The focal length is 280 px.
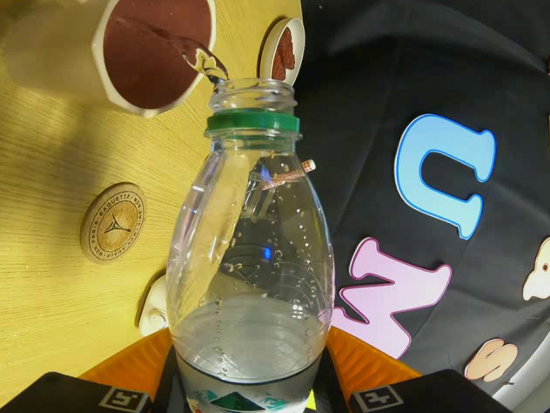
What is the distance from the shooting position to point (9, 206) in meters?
0.136

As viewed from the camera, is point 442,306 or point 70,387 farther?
point 442,306

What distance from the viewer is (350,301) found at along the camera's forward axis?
64.7 centimetres

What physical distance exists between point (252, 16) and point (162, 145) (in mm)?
305

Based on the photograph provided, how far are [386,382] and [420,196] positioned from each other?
2.154ft

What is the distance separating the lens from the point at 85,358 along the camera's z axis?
25.1 cm

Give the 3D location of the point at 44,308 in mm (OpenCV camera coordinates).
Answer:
(-210, 111, 183)

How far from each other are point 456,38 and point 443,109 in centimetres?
35.7

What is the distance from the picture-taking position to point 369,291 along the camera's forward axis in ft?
2.107

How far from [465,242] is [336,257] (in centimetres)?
35.6

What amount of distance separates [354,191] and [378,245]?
0.158 meters

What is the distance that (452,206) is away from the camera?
632 millimetres

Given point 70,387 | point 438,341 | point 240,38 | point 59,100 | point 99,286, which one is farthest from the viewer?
point 438,341

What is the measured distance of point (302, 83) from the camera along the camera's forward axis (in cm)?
71.8

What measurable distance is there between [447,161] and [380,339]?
1.812 ft

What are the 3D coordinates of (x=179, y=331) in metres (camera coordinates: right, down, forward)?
(-0.034, 0.053, 0.092)

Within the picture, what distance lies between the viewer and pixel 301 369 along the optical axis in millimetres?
91

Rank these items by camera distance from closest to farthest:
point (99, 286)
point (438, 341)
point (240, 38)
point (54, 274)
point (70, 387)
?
point (70, 387) → point (54, 274) → point (99, 286) → point (240, 38) → point (438, 341)

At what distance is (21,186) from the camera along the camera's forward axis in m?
0.144

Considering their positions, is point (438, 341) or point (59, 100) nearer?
point (59, 100)

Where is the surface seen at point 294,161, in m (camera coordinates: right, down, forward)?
(0.007, -0.017, 0.096)

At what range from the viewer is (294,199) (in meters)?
0.091

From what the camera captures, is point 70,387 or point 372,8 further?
point 372,8
